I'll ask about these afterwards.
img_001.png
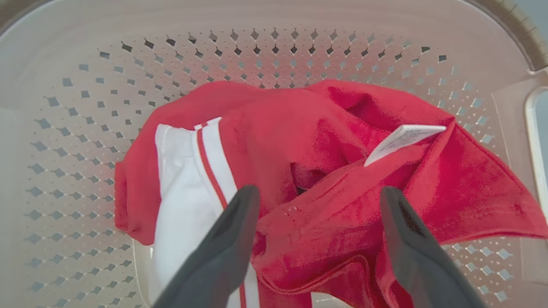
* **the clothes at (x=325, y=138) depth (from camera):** 0.130 m
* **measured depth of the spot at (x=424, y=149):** 0.123 m
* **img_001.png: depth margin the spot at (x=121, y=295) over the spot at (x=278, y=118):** 0.090 m
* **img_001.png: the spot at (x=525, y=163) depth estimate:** 0.129 m
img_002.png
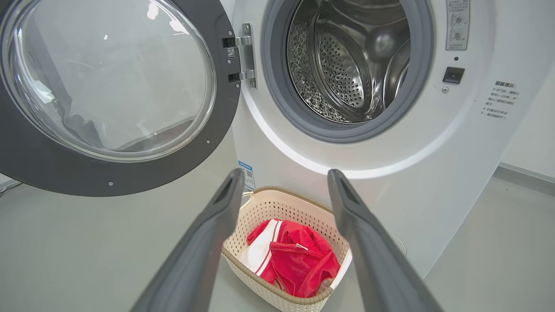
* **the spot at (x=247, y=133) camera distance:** 0.587 m
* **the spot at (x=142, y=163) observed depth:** 0.394 m
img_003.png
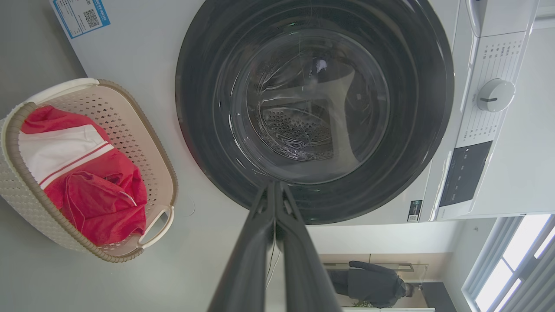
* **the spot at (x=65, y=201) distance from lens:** 0.310 m
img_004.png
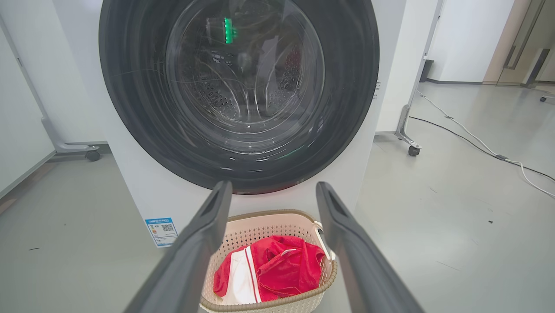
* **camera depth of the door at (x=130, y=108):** 0.358 m
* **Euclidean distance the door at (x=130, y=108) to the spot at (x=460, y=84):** 3.881 m
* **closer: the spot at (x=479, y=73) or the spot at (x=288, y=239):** the spot at (x=288, y=239)
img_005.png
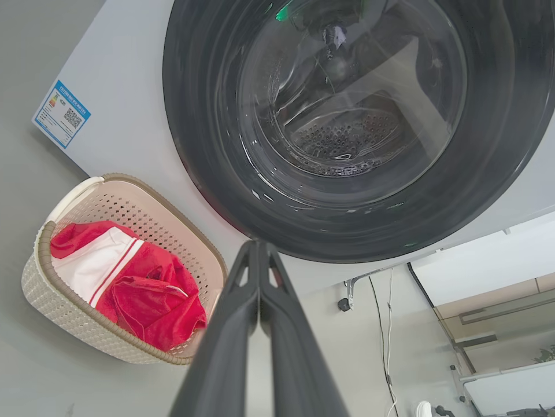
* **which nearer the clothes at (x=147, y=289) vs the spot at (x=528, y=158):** the spot at (x=528, y=158)
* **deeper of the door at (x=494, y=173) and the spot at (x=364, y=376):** the spot at (x=364, y=376)
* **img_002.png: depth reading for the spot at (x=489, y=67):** 0.240 m
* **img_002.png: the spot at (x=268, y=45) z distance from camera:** 0.438 m
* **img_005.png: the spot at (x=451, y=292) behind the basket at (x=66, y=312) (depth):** 3.253 m
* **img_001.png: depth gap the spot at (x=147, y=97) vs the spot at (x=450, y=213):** 0.090 m
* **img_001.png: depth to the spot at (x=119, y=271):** 0.224 m
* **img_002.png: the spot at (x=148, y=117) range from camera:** 0.374 m
